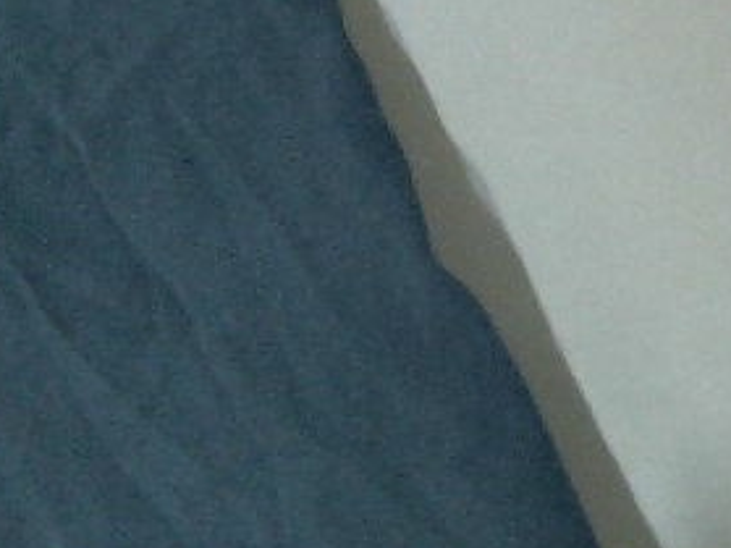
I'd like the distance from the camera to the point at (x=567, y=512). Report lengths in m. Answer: 0.188 metres or so.
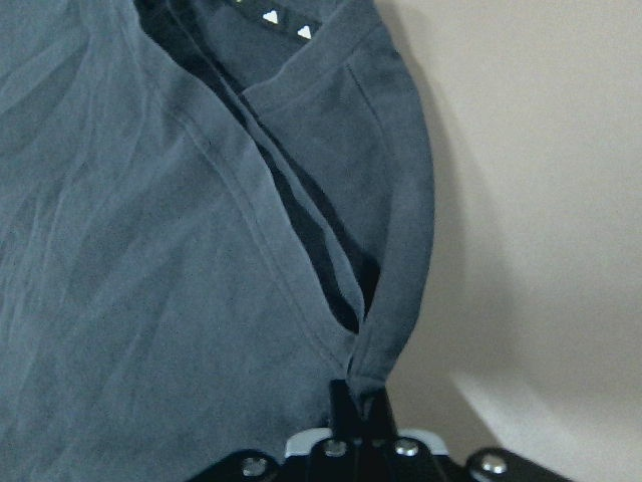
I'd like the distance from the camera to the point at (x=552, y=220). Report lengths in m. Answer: 0.156 metres or so.
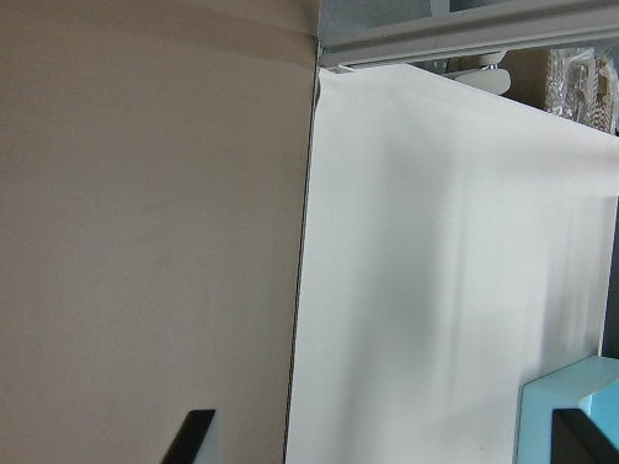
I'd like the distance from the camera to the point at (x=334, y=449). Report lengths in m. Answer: 0.666 metres or so.
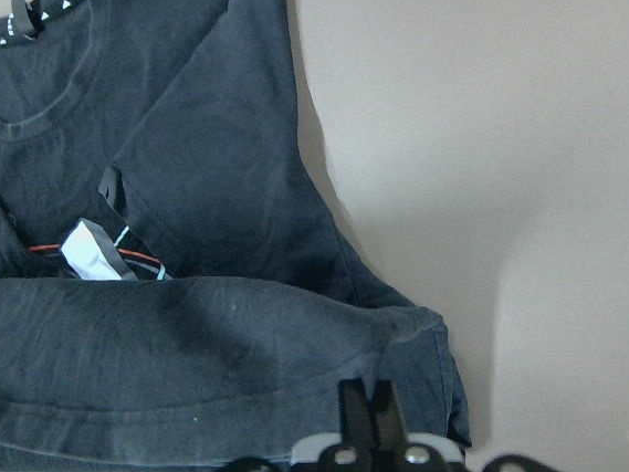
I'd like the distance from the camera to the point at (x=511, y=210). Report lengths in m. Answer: 0.290 metres or so.
